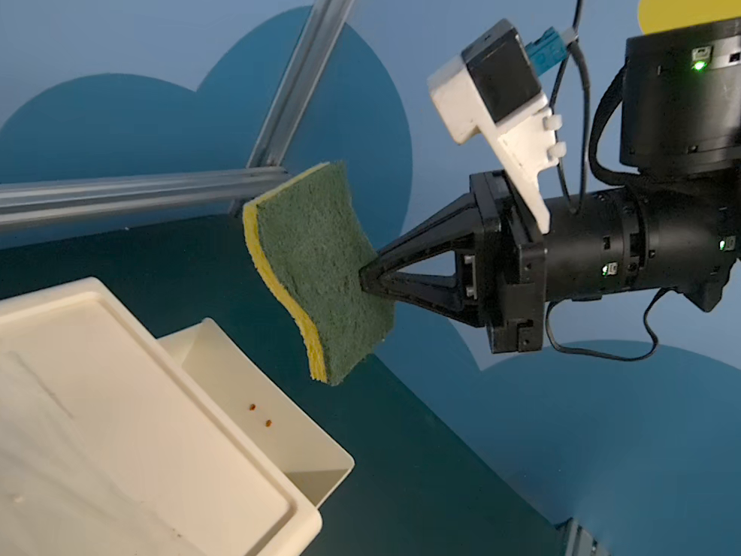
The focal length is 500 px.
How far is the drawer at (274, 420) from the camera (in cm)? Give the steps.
Real size: about 18.4 cm
Endpoints: (187, 329), (337, 486)
Size in pixels = sqrt((337 - 187)^2 + (486 - 329)^2) = 217 px
Depth = focal length * real size / size in pixels = 500 * 18.4 / 217 = 42.4 cm
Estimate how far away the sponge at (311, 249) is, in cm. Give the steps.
Real size: about 10.9 cm
Endpoints: (287, 182), (354, 367)
Size in pixels = sqrt((354 - 287)^2 + (367 - 182)^2) = 197 px
Depth = focal length * real size / size in pixels = 500 * 10.9 / 197 = 27.7 cm
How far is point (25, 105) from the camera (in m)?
0.48
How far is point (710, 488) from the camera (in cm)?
66.9
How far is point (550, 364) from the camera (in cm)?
71.3
